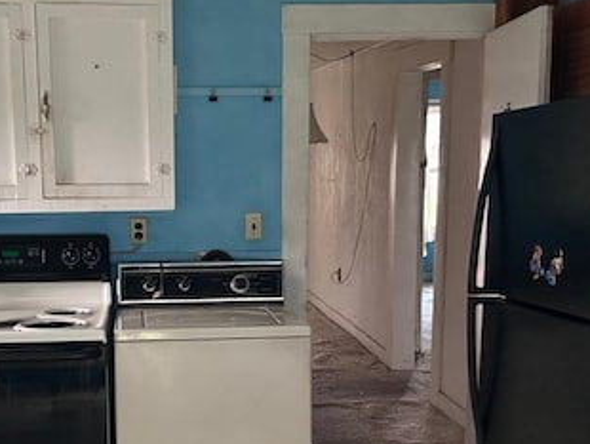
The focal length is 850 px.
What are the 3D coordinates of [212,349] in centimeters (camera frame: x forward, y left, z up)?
(275, 27, -42)

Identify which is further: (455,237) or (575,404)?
(455,237)

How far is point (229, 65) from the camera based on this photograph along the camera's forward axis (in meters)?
3.44

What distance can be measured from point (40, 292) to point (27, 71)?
0.82 metres

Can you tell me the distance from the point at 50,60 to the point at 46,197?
474 mm

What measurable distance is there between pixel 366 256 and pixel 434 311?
1689 mm

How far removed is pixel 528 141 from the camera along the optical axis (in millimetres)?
2226

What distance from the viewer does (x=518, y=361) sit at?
2217mm

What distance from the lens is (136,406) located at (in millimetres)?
2713

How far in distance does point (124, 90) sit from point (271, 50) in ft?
2.25

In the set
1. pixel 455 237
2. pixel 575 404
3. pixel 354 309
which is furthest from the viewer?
pixel 354 309

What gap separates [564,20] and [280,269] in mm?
1401

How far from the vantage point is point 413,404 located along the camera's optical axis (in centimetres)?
511

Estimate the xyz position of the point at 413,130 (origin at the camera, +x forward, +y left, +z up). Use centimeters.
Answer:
(590, -78, 60)

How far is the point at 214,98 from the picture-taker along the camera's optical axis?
3.43 metres

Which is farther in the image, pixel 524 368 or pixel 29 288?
pixel 29 288

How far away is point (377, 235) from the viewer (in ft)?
20.9

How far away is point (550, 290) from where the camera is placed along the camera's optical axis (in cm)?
207

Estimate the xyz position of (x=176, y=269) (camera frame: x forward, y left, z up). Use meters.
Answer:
(3.22, 0.45, -0.18)

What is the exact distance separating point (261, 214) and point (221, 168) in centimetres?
24

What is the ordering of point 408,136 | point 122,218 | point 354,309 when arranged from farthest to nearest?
point 354,309, point 408,136, point 122,218

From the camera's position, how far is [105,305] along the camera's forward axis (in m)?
3.17

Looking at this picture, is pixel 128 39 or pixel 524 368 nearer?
pixel 524 368
